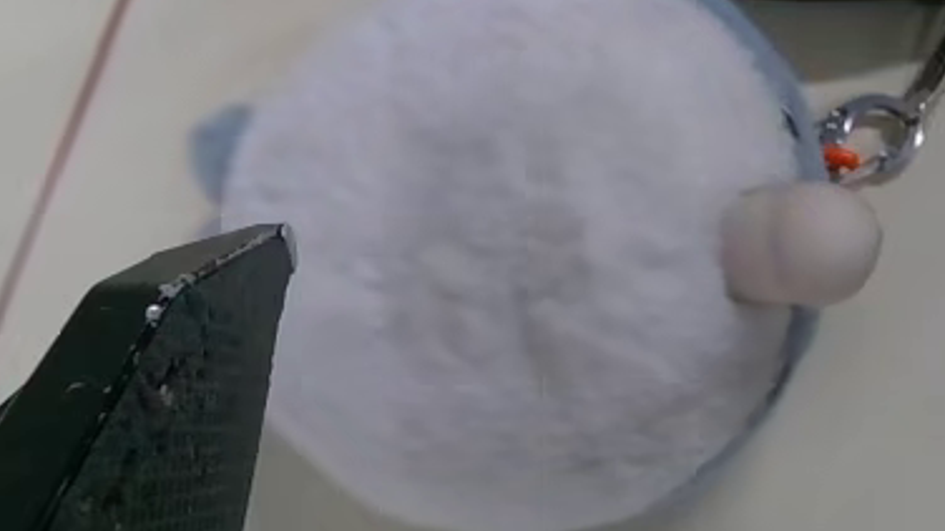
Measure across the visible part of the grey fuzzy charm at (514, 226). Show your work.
Physical span ≈ 7.8 cm
Endpoints: (337, 30), (725, 459)
Span in the image = √((725 - 337)² + (459 - 30)²) = 578 px
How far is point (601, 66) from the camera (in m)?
0.12
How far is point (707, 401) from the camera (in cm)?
12.3
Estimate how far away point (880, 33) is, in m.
0.17
